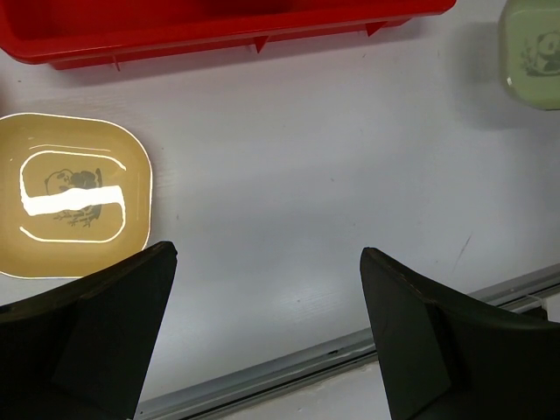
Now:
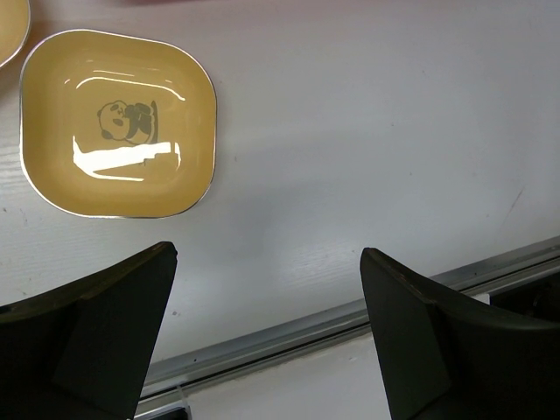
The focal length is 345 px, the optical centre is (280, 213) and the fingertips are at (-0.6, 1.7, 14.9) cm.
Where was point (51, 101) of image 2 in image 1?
out of view
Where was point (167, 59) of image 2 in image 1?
[107, 133]
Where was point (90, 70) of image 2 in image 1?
[37, 145]
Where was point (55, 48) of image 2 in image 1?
[3, 130]
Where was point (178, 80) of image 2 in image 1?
[119, 151]
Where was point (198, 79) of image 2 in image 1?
[135, 149]
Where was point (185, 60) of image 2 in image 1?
[122, 134]
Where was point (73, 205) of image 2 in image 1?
[16, 268]
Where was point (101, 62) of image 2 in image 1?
[46, 139]
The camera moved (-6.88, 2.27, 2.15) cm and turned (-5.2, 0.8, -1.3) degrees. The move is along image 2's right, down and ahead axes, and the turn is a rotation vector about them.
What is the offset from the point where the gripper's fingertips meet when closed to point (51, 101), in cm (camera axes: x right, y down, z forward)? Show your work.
Match in image 1: out of view, so can't triangulate
Estimated depth: about 26.9 cm
Right of the camera: about -18.1 cm
Down from the camera: about -8.9 cm
Offset = (right, down, depth) - fingertips = (-18.1, -8.9, 26.9) - (-0.6, 1.7, 14.9) = (-17.5, -10.6, 12.0) cm
Would closing now pinch that exact spot? no
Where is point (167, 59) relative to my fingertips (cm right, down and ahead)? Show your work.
Match in image 1: (107, 133)
Lens distortion: small
Without the rotation = (107, 133) rotated by (5.2, -0.8, 1.3) degrees = (99, 94)
Parallax in x = 99 - 167 = -68 px
Pixels from centre = 99 - 280 = -181 px
Depth = (focal length * move right - pixels from centre * move ahead) / parallax = (345 * (-6.88) - (-181) * 2.15) / (-68) = (-2373.6 - (-389.15)) / (-68) = -1984.45 / (-68) = 29.2 cm
Right of the camera = (x - centre x) * depth / focal length = (167 - 280) * 29.2 / 345 = -9.6 cm
Down from the camera = (y - centre y) * depth / focal length = (59 - 213) * 29.2 / 345 = -13.0 cm
Offset = (right, down, depth) - fingertips = (-9.6, -13.0, 29.2) - (-0.6, 1.7, 14.9) = (-9.0, -14.7, 14.3) cm
Would closing now pinch that exact spot? no
